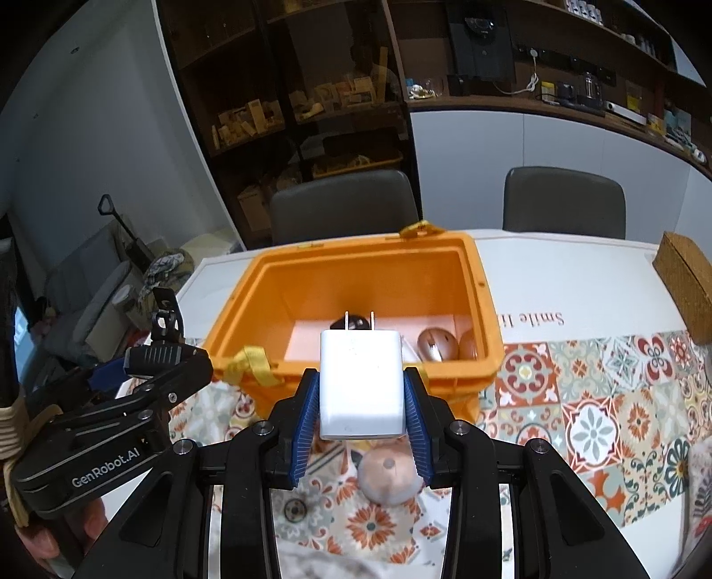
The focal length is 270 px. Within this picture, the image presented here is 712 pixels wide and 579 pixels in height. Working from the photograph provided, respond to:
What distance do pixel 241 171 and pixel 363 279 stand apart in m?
1.142

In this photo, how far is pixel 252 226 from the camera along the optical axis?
1259 millimetres

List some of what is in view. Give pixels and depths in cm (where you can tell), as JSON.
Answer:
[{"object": "round pinkish plush ball", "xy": [387, 475], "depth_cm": 24.3}, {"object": "cork box", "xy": [688, 285]}, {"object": "rose-gold mouse", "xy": [437, 345], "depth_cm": 33.1}, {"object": "patterned tile mat", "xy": [592, 401]}, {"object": "orange bin", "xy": [445, 258], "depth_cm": 32.4}, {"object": "white wall charger", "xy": [362, 383], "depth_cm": 11.0}]

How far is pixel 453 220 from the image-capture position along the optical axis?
95.0cm

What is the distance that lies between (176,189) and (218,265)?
1.192m

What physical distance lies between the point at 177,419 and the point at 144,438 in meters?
0.404

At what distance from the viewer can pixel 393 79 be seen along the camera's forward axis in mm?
706

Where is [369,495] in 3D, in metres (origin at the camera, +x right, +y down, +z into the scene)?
(0.009, 0.196, 0.238)

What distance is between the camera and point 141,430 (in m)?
0.069

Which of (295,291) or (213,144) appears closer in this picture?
(295,291)

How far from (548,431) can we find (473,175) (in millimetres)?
842

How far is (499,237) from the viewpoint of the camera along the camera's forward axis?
20.64 inches

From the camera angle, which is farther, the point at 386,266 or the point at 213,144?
the point at 213,144

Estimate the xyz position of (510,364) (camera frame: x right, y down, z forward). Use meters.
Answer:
(0.206, 0.079, 0.332)

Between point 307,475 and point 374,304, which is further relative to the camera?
point 374,304

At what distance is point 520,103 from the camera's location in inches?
24.35

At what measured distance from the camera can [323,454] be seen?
0.302 meters

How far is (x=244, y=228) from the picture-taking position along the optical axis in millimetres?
1229
